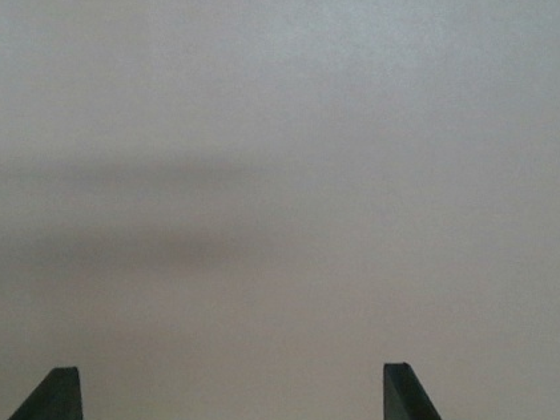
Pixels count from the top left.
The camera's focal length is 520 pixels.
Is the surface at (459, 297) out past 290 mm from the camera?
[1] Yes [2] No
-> [1]
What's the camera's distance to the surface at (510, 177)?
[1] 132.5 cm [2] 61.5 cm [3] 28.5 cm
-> [2]
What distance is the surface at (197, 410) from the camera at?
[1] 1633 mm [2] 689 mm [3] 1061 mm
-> [2]
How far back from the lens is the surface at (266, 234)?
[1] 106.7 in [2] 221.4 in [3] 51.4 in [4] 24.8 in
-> [4]
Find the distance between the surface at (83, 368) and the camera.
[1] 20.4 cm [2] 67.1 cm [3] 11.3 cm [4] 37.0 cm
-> [2]
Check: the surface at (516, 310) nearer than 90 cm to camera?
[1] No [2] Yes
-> [2]
